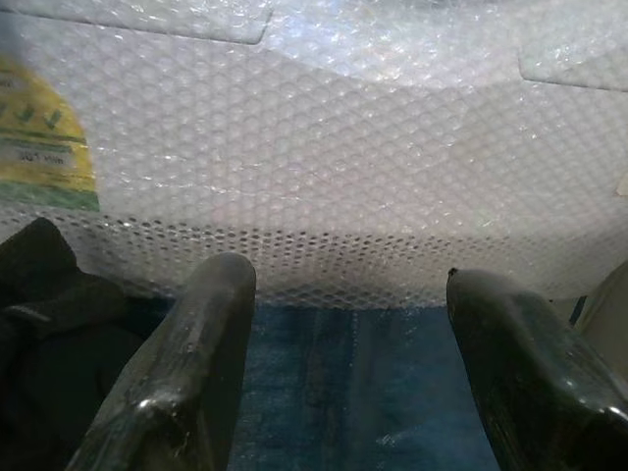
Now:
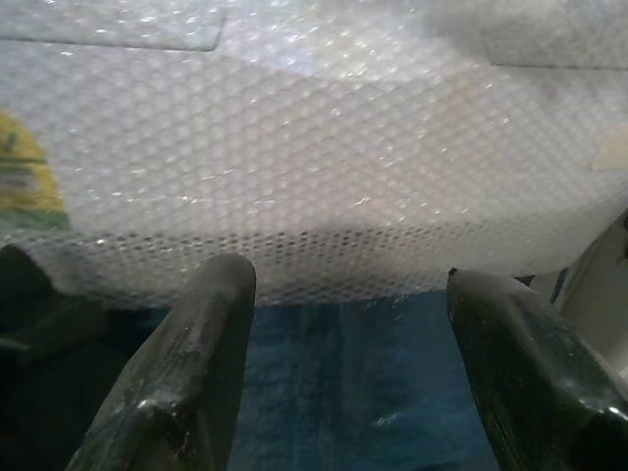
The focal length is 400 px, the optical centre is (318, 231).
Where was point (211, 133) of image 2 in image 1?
[245, 125]
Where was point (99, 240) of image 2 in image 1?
[125, 224]
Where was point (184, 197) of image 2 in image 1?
[212, 187]
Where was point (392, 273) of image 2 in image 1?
[409, 283]
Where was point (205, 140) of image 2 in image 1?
[239, 132]
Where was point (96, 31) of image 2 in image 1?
[149, 18]
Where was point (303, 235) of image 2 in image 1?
[324, 236]
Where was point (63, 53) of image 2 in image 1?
[115, 36]
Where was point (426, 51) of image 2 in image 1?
[461, 61]
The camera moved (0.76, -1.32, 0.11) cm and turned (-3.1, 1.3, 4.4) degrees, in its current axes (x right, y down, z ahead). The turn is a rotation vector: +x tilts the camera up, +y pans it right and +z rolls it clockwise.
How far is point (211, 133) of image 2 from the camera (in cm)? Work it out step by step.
Match in image 1: (245, 125)
Lens distortion: small
Without the rotation = (245, 125) rotated by (3.1, -1.3, -4.4) degrees = (225, 107)
Shift in y = 107 − 133 = -26 px
Pixels from centre = 107 − 231 = -124 px
Depth = (focal length × move down − pixels from centre × move ahead) / shift = (400 × (-1.32) − (-124) × 0.11) / (-26) = (-528 − (-13.64)) / (-26) = -514.36 / (-26) = 19.8 cm
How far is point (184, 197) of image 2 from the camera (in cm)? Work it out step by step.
Match in image 1: (212, 187)
Lens distortion: small
Without the rotation = (212, 187) rotated by (3.1, -1.3, -4.4) degrees = (198, 173)
Shift in y = 173 − 197 = -24 px
Pixels from centre = 173 − 231 = -58 px
Depth = (focal length × move down − pixels from centre × move ahead) / shift = (400 × (-1.32) − (-58) × 0.11) / (-24) = (-528 − (-6.38)) / (-24) = -521.62 / (-24) = 21.7 cm
